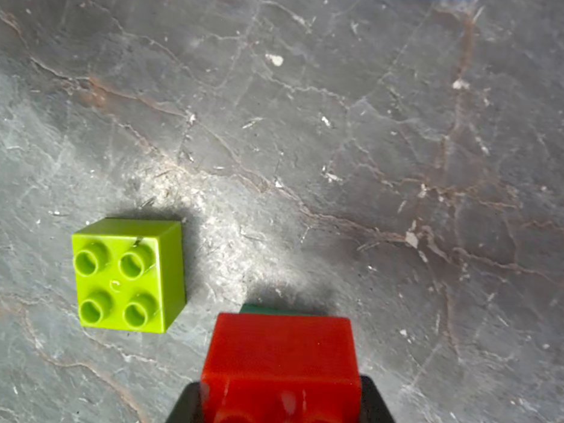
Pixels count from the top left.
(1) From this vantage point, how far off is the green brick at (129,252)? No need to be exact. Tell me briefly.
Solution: Somewhere near 5 inches.
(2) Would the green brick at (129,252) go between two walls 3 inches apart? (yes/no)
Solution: Yes
